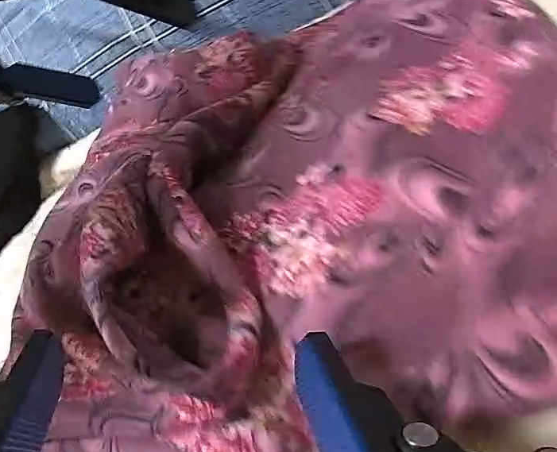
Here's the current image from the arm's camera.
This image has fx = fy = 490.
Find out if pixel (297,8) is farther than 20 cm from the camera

Yes

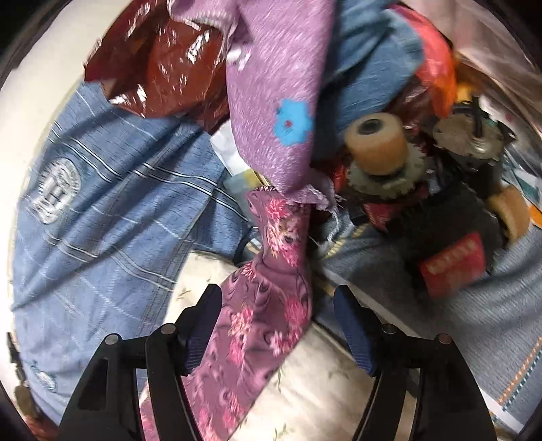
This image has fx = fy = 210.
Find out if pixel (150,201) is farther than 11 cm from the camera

Yes

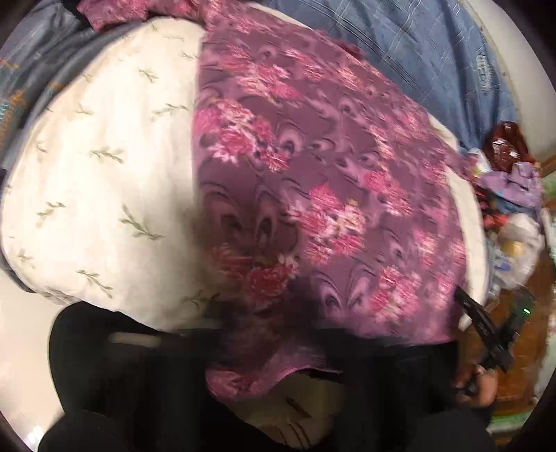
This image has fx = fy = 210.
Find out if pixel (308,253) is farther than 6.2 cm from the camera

Yes

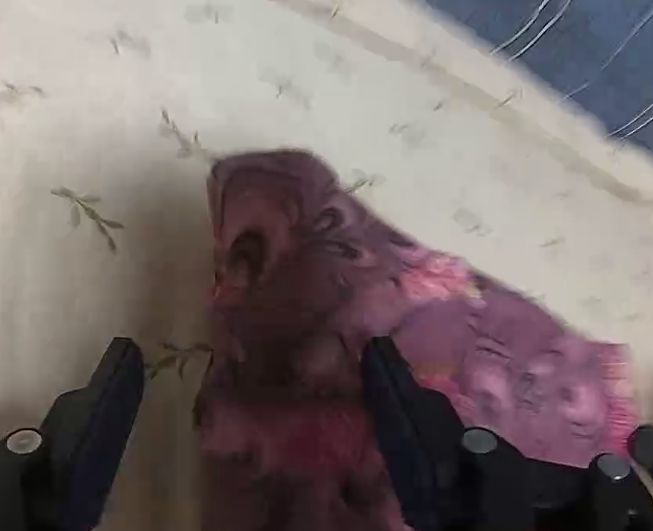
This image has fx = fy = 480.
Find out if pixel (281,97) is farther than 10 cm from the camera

Yes

